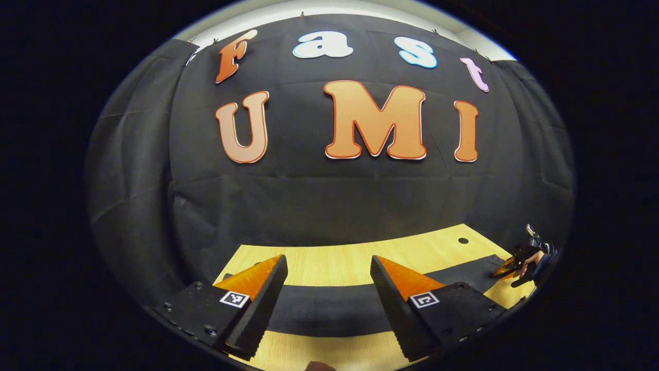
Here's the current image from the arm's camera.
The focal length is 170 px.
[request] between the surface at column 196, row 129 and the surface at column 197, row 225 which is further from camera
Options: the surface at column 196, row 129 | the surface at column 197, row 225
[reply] the surface at column 197, row 225
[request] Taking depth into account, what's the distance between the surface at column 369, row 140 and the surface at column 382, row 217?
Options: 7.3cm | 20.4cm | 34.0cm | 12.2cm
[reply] 34.0cm
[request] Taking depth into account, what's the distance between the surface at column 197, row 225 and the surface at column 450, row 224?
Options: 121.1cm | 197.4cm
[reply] 121.1cm
